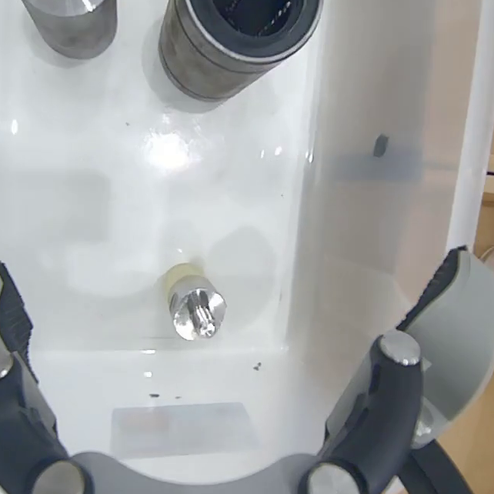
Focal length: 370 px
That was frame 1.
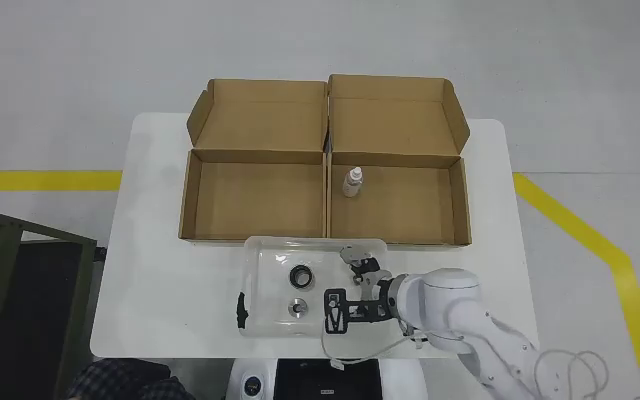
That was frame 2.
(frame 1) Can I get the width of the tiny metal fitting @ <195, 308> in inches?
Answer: ~1.0 inches.
